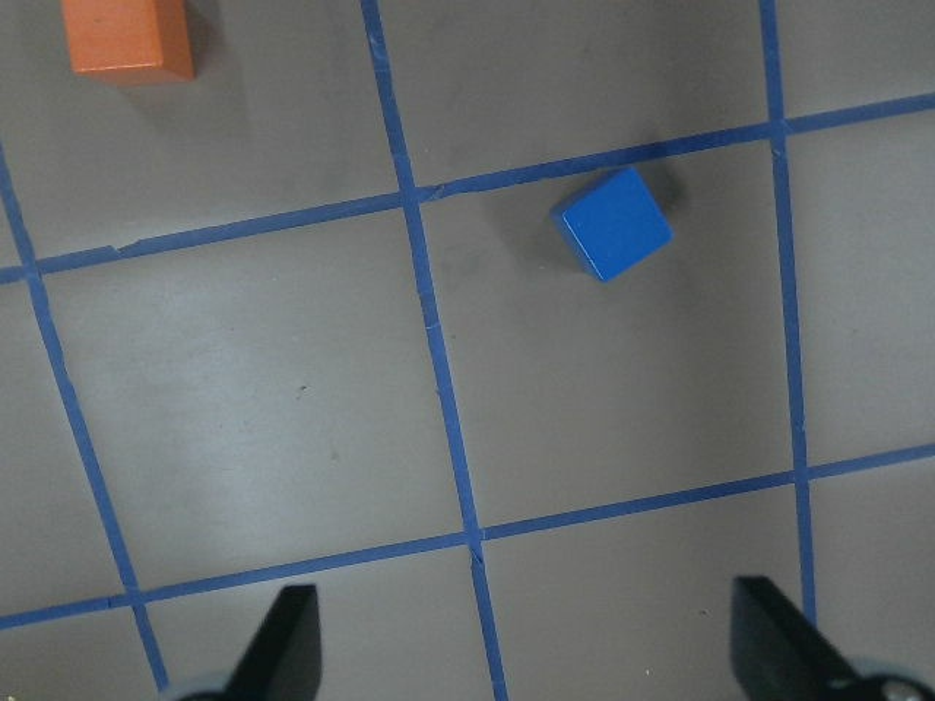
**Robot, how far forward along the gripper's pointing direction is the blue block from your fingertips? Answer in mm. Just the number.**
243

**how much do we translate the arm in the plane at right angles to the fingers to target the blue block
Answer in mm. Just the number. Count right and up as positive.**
68, 105

